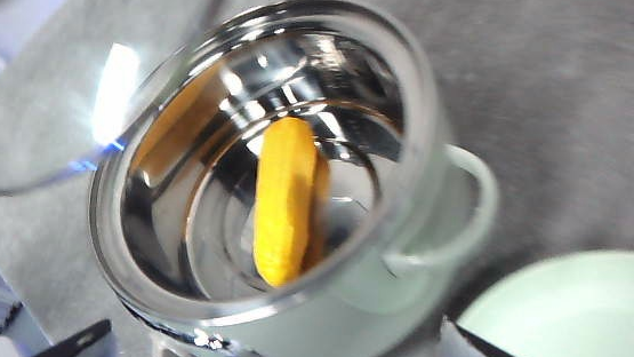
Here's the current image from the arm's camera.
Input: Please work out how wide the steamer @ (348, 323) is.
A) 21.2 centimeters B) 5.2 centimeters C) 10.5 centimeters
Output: A
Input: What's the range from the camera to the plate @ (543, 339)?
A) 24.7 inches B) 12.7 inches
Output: B
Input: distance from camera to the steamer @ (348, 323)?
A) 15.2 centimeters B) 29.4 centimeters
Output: B
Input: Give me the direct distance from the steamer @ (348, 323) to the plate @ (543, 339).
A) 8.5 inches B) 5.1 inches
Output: B
